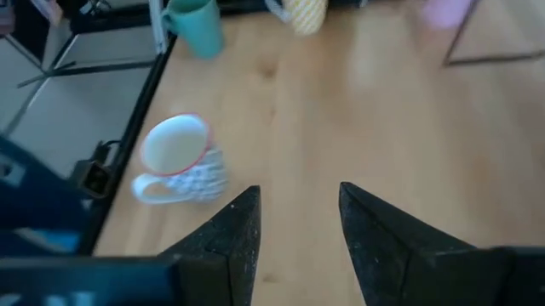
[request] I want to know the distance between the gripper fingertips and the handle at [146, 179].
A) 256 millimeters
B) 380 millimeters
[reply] A
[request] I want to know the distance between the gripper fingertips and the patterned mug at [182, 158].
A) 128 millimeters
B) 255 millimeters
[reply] B
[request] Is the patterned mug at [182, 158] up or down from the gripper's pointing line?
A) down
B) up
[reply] A
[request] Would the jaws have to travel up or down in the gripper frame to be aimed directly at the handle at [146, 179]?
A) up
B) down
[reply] B
